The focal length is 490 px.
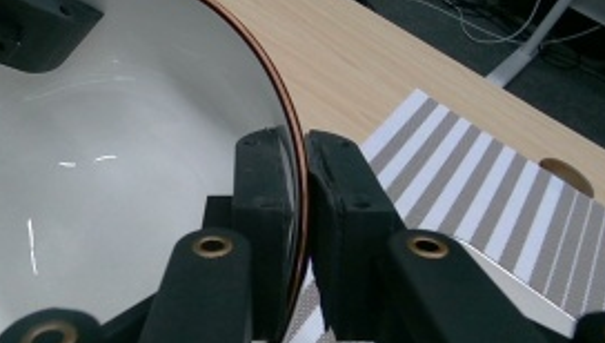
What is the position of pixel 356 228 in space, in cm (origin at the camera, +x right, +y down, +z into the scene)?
(0.8, 0.8, 7.3)

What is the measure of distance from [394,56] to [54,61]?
435 millimetres

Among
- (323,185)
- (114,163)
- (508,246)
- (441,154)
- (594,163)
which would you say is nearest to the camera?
(323,185)

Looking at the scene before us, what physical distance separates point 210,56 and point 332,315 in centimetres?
6.2

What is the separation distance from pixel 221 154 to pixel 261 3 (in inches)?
16.07

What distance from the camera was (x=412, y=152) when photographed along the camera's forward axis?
41.1 centimetres

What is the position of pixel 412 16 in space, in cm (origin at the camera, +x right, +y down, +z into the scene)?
(43.3, -61.6, 193.6)

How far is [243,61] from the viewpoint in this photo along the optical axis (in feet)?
0.321

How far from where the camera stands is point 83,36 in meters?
0.111

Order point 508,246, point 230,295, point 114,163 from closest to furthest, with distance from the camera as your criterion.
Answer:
point 230,295
point 114,163
point 508,246

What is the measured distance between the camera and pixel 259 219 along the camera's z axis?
7.2 centimetres

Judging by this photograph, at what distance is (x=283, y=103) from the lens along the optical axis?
0.089m

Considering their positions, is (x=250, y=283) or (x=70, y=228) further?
(x=70, y=228)

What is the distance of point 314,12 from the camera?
1.688 feet

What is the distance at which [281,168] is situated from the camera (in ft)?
0.278

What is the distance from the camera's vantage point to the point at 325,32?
0.497 m

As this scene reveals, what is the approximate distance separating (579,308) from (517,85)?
1.634 m

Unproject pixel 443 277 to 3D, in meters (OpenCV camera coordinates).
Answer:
(0.017, 0.013, 0.064)

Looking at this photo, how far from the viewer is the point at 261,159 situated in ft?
0.286

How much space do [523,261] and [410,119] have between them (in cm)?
14.5

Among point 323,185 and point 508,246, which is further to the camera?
point 508,246

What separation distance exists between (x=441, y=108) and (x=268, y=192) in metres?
0.417

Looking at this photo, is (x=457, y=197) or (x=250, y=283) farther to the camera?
(x=457, y=197)
